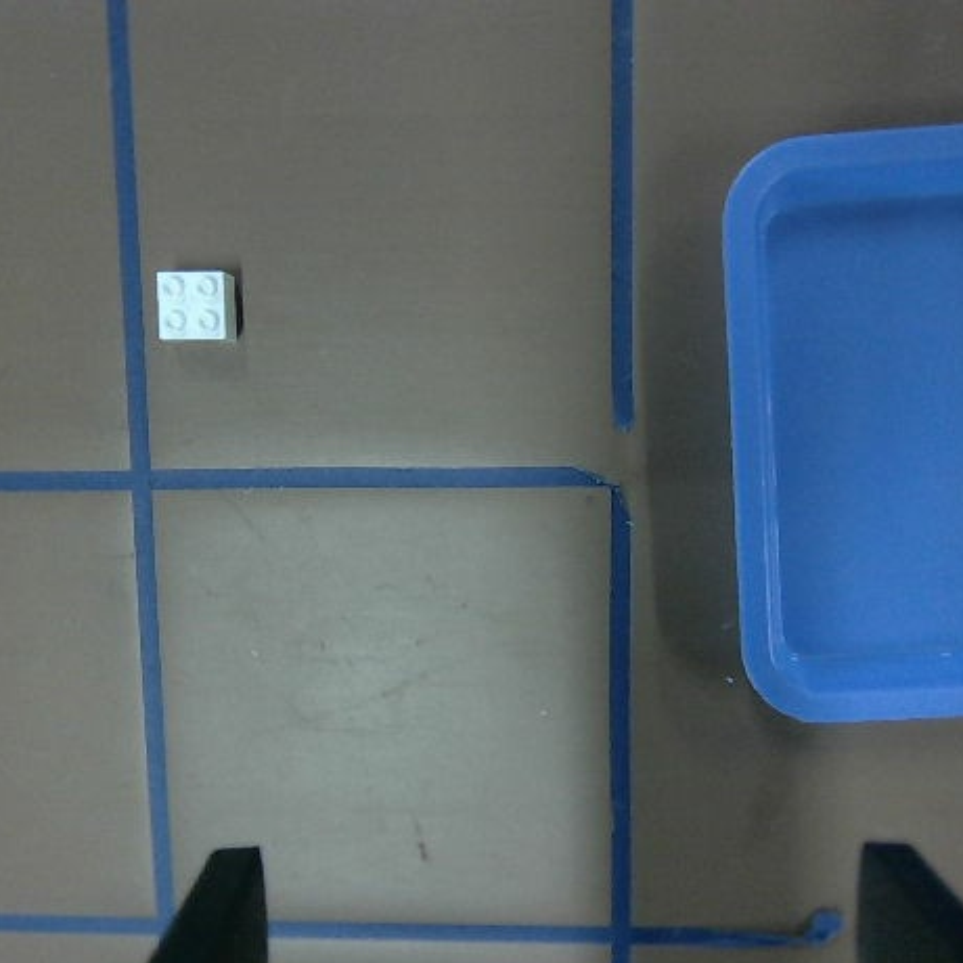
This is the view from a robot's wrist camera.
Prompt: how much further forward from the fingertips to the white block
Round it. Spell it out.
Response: Thirteen inches.

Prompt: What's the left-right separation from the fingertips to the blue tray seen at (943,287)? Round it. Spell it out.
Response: Eight inches to the right.

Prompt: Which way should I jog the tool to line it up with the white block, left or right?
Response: Left.

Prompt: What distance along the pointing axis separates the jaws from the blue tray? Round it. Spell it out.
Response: Twelve inches.

